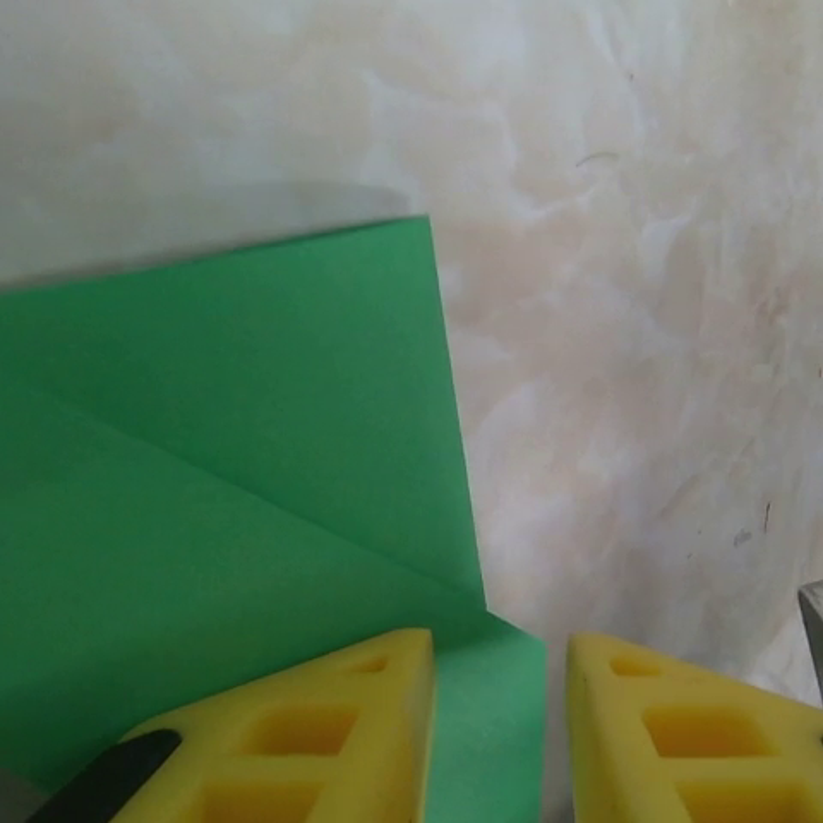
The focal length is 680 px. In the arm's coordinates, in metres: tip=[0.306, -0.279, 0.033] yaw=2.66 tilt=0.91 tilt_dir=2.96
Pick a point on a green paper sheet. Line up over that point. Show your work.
Green paper sheet: at (148, 570)
Going straight down, the gripper lands at: (442, 635)
Gap right in the picture ≈ -0.038 m
Gap up in the picture ≈ 0.024 m
Picture right, in the arm's axes = (cos(yaw), sin(yaw)) = (cos(2.66), sin(2.66)) = (-0.886, 0.463)
Picture up, in the arm's axes = (-sin(yaw), cos(yaw)) = (-0.463, -0.886)
Move = gap right × picture right + gap up × picture up = -0.038 × (-0.886, 0.463) + 0.024 × (-0.463, -0.886) = (0.023, -0.039) m
Target = tip + move = (0.306, -0.279) + (0.023, -0.039) = (0.329, -0.318) m
Distance to move = √(0.023² + (-0.039)²) = 0.045 m
Lined up before the move (within 0.02 m)? 0.045 ≥ 0.02, so no
